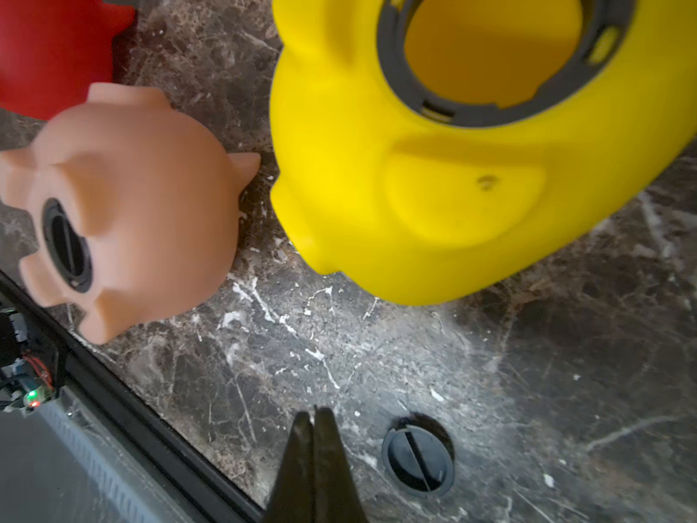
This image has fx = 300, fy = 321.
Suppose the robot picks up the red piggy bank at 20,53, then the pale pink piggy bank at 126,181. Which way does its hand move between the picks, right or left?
right
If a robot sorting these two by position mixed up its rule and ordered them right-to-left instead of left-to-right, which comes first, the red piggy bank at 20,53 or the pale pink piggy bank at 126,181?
the pale pink piggy bank
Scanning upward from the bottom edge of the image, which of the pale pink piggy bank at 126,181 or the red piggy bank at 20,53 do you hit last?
the red piggy bank
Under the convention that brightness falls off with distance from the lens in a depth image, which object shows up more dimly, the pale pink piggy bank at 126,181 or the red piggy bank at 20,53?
the red piggy bank
